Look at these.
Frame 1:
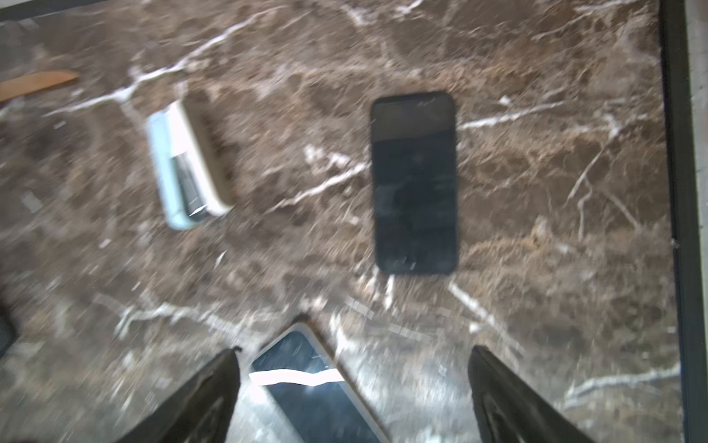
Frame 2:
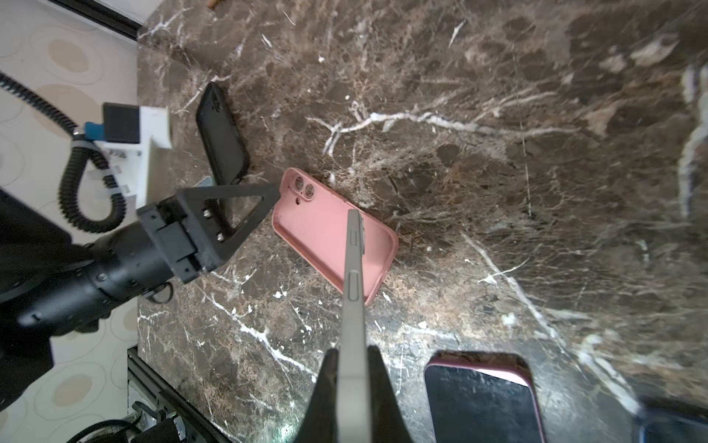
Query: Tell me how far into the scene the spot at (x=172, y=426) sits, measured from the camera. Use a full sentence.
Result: From where the picture was taken, the spot at (x=172, y=426) is about 0.410 meters away.
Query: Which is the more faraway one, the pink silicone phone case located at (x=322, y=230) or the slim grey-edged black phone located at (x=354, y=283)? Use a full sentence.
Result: When the pink silicone phone case located at (x=322, y=230) and the slim grey-edged black phone located at (x=354, y=283) are compared by camera distance, the farther is the pink silicone phone case.
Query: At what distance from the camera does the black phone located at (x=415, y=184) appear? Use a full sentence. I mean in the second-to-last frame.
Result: The distance between the lens and the black phone located at (x=415, y=184) is 0.216 meters.
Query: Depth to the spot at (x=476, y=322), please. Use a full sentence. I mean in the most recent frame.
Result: The photo places the spot at (x=476, y=322) at a depth of 0.178 meters.
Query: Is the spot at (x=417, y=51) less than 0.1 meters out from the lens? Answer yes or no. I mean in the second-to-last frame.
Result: No
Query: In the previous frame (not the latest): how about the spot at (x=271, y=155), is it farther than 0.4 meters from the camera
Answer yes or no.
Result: No
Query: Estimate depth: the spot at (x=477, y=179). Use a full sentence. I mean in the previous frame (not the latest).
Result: The z-distance from the camera to the spot at (x=477, y=179) is 0.219 meters.
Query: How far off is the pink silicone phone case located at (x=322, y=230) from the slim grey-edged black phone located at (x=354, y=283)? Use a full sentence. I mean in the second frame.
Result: The 3D distance between the slim grey-edged black phone located at (x=354, y=283) and the pink silicone phone case located at (x=322, y=230) comes to 0.156 meters.
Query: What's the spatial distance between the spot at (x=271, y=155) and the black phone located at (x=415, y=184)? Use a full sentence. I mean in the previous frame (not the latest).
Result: The actual distance between the spot at (x=271, y=155) and the black phone located at (x=415, y=184) is close to 0.139 meters.
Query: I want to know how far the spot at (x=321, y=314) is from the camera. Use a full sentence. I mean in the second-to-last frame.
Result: The distance from the camera to the spot at (x=321, y=314) is 0.240 meters.
